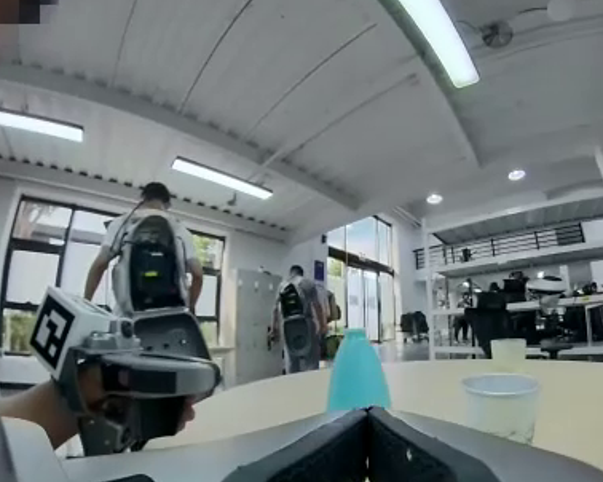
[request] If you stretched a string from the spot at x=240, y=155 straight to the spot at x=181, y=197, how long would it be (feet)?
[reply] 5.8 ft
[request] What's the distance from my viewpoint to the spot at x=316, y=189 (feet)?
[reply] 11.0 ft
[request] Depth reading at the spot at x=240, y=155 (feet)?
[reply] 9.0 ft
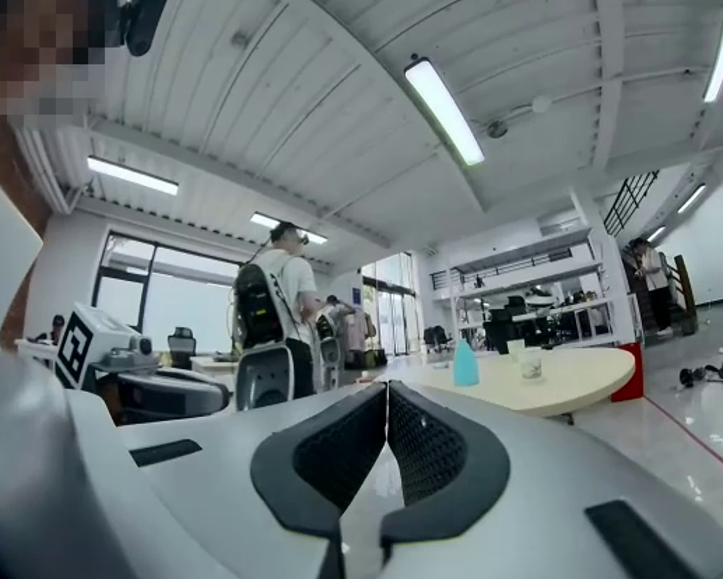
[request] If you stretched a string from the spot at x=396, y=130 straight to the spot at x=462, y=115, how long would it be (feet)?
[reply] 2.4 ft
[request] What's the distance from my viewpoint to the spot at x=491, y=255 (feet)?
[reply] 7.8 ft
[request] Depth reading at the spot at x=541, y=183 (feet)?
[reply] 7.3 ft
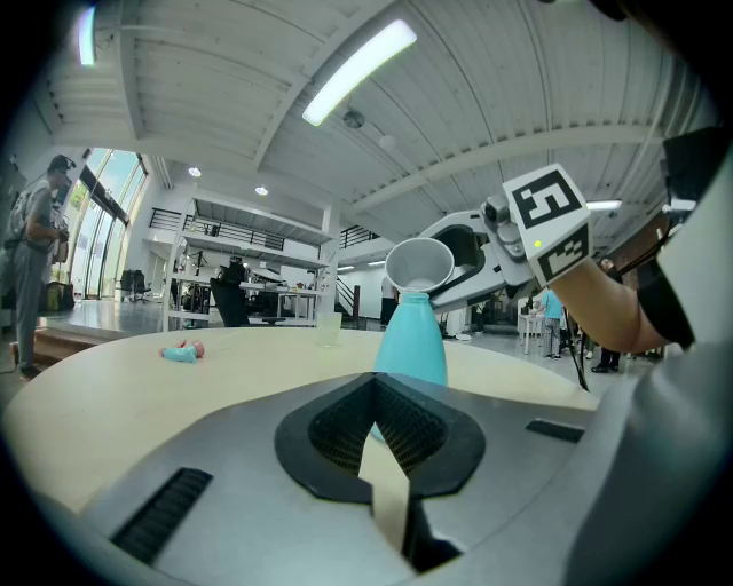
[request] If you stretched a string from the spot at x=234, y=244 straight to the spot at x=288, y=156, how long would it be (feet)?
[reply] 5.0 ft
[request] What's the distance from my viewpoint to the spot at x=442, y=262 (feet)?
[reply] 0.7 ft
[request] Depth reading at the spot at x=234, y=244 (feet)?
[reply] 5.1 ft
